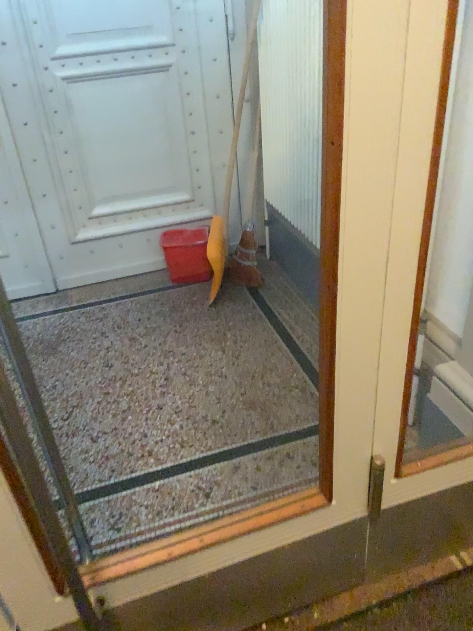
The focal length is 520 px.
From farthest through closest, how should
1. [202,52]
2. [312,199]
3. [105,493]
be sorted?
[202,52] > [312,199] > [105,493]

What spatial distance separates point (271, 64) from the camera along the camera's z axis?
8.07 ft

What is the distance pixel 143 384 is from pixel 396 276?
5.28ft

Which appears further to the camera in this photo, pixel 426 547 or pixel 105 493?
pixel 105 493

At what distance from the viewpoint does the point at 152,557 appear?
3.78ft

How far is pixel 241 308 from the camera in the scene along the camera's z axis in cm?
290

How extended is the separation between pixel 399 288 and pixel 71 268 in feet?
7.91

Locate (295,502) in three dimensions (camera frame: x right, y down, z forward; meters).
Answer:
(0.14, 0.45, 1.22)

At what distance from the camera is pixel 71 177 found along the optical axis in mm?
2748

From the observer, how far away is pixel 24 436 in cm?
82

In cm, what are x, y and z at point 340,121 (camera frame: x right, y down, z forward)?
(16, -28, 79)

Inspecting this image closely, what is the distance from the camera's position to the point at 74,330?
2.80 meters

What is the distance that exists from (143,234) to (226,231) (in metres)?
0.54

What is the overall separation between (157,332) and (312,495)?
1.62 m

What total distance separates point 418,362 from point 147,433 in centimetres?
107

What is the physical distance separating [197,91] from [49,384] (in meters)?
1.76

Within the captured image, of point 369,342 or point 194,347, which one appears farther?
point 194,347

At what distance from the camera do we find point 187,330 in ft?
8.95

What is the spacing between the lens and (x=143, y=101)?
287 centimetres

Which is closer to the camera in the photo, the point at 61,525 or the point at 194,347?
the point at 61,525

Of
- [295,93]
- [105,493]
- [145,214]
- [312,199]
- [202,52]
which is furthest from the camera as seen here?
[145,214]

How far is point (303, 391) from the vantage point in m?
2.23

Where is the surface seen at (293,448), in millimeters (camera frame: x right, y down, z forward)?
(216, 524, 1964)
